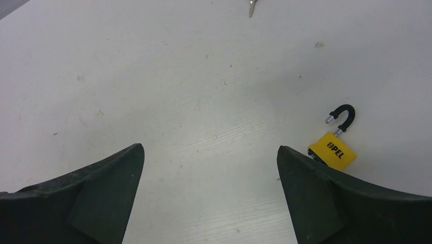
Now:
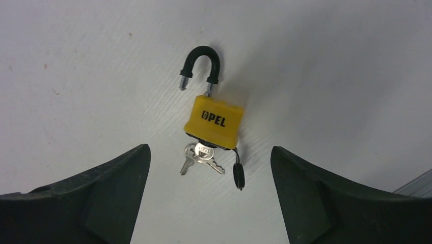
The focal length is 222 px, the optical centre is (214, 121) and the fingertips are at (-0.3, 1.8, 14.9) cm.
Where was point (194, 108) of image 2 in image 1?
[323, 137]
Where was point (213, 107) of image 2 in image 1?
[338, 142]
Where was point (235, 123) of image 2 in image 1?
[348, 160]
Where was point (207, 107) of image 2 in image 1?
[334, 141]
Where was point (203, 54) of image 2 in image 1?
[348, 109]
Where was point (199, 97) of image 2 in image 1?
[330, 133]
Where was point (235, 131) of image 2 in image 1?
[346, 165]
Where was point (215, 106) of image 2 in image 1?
[339, 142]
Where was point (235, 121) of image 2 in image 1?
[349, 159]
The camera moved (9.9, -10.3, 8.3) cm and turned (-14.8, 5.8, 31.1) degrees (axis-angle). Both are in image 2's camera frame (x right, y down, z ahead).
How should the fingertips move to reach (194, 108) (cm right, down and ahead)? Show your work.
In image 1: (323, 137)
Lens distortion: small
With the camera's turn undone = (323, 137) rotated by (14.8, -5.8, -31.1) degrees = (279, 29)
Disparity in x = 279 − 194 = 85 px
Pixels from centre = 279 − 214 = 65 px
Depth = (focal length × move right − pixels from centre × move ahead) ÷ disparity = (222 × 9.9 − 65 × 8.3) ÷ 85 = (2197.8 − 539.5) ÷ 85 = 1658.3 ÷ 85 = 19.5 cm
Right of the camera = (x − centre x) × depth ÷ focal length = (194 − 214) × 19.5 ÷ 222 = -1.8 cm
Down from the camera = (y − centre y) × depth ÷ focal length = (108 − 121) × 19.5 ÷ 222 = -1.1 cm
From the fingertips = (right, down, depth) − fingertips = (-1.8, -1.1, 19.5) − (-0.3, 1.8, 14.9) = (-1.5, -2.9, 4.6) cm
Between the fingers? no
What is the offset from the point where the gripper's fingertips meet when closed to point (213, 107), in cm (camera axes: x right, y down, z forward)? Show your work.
In image 1: (338, 142)
Lens distortion: small
With the camera's turn undone = (338, 142) rotated by (14.8, -5.8, -31.1) degrees = (294, 26)
Disparity in x = 294 − 213 = 81 px
Pixels from centre = 294 − 214 = 80 px
Depth = (focal length × move right − pixels from centre × move ahead) ÷ disparity = (222 × 9.9 − 80 × 8.3) ÷ 81 = (2197.8 − 664) ÷ 81 = 1533.8 ÷ 81 = 18.9 cm
Right of the camera = (x − centre x) × depth ÷ focal length = (213 − 214) × 18.9 ÷ 222 = -0.1 cm
Down from the camera = (y − centre y) × depth ÷ focal length = (107 − 121) × 18.9 ÷ 222 = -1.2 cm
From the fingertips = (right, down, depth) − fingertips = (-0.1, -1.2, 18.9) − (-0.3, 1.8, 14.9) = (0.2, -3.0, 4.0) cm
Between the fingers? no
